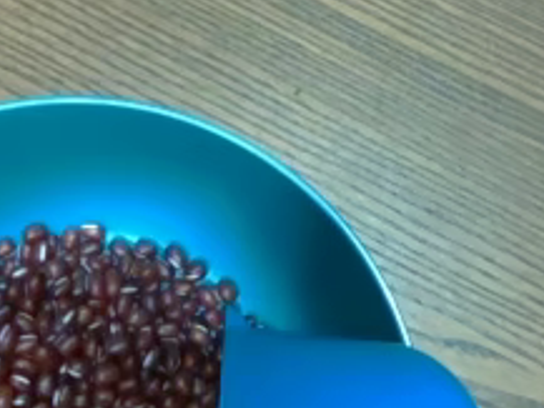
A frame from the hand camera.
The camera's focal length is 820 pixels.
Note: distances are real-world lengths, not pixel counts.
What is the Euclidean distance between pixel x=332, y=176 and pixel x=382, y=106? A rough figure will do. Say it as you would aloud.
four centimetres
Distance of pixel x=382, y=106 from the lens? A rough figure will do. Say it as you would aloud.
thirty-two centimetres
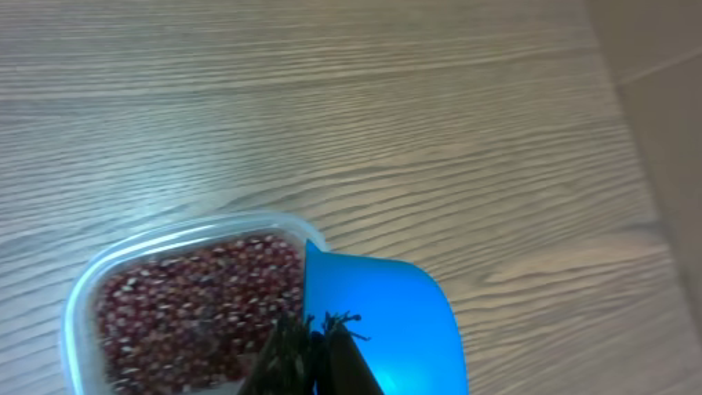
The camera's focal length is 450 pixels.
What is the Euclidean distance between pixel x=475, y=254 and pixel x=324, y=202? A rough figure will do. Say it as you would aloud.
fifteen centimetres
Distance of pixel x=123, y=366 from the lens? A rough figure will do. Say it as you would aloud.
twenty-six centimetres
